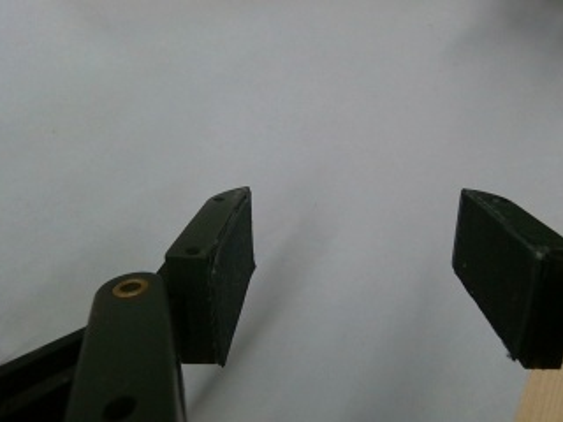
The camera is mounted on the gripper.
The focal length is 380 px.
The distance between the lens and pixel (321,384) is 5.5 in.
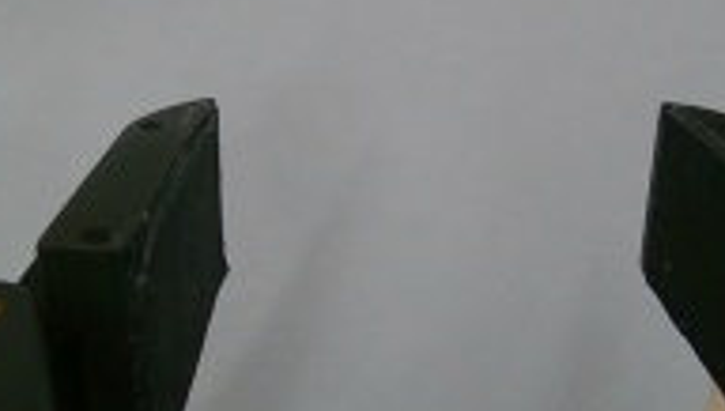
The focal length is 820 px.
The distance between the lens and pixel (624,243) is 7.6 in.
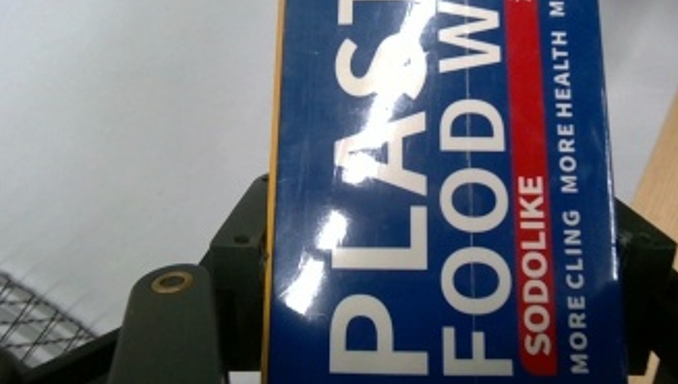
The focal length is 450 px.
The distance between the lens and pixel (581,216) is 2.8 in.
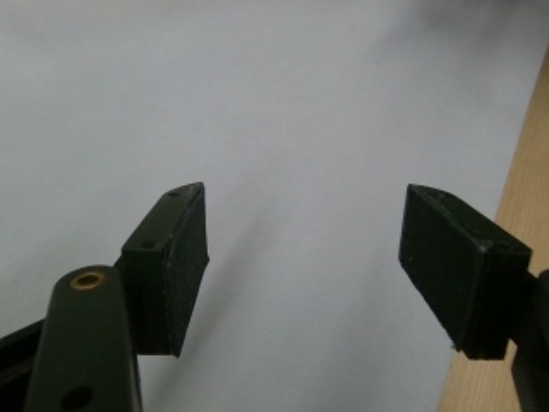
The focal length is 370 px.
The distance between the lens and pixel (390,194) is 7.4 in.
